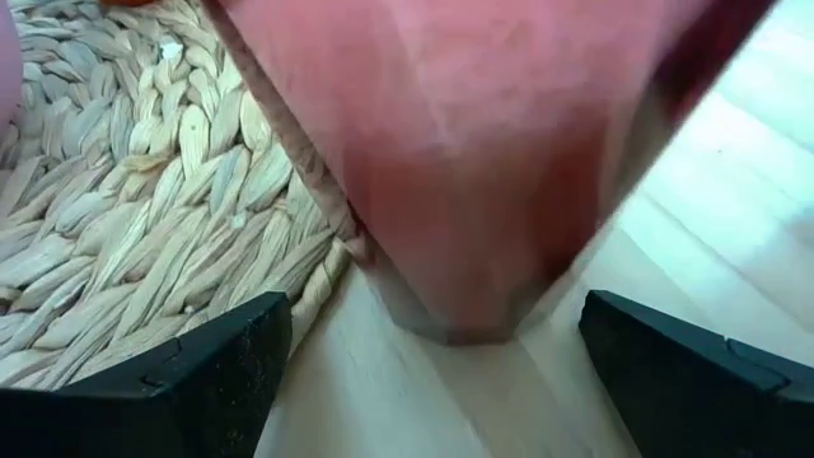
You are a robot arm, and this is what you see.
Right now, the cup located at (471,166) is 57 mm from the gripper tips.
